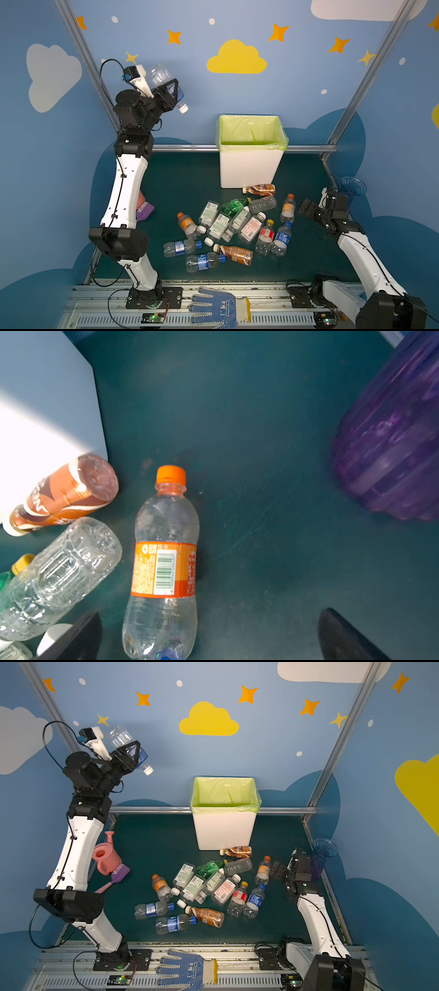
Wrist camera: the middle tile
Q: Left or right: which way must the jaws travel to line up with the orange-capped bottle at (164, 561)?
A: Left, I think.
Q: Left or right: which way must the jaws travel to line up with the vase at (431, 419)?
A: Right, I think.
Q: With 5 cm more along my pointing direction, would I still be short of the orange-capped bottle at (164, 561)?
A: Yep
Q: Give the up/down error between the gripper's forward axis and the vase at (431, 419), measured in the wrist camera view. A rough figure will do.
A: Estimate: 7 cm up.
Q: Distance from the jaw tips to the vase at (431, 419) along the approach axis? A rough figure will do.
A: Something like 5 cm.
